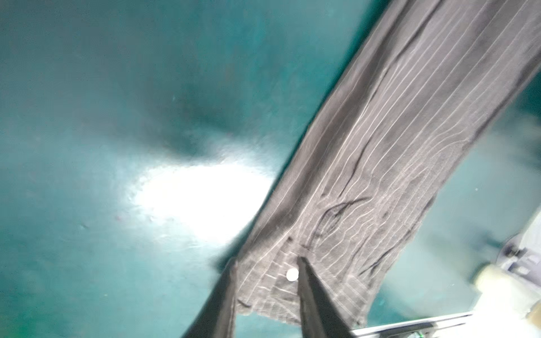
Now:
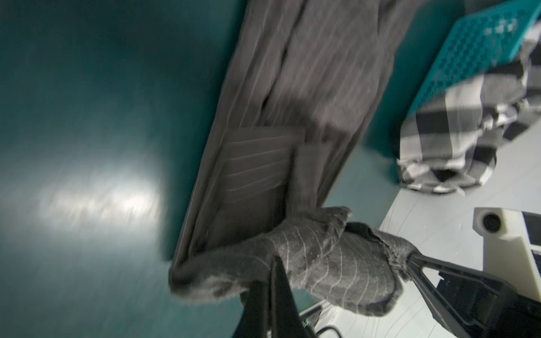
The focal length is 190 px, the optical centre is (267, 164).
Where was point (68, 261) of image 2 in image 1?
[256, 132]
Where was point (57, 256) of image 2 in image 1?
[251, 123]
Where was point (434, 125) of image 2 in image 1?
out of view
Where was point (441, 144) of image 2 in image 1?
out of view
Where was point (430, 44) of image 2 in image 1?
out of view
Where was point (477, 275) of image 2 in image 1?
moved
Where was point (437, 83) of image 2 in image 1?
out of view
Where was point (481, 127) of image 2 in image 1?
out of view
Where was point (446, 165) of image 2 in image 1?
out of view
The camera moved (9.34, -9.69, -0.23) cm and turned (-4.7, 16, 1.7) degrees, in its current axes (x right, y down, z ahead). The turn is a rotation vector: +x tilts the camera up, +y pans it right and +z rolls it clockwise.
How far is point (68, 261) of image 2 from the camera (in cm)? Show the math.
Same point in image 1: (256, 132)
Lens distortion: small, but non-square pixels can throw off triangulation
Depth ≈ 13.3 cm
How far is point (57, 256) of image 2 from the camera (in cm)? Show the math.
Same point in image 1: (251, 123)
Lens distortion: small, but non-square pixels can throw off triangulation
Depth ≈ 12.9 cm
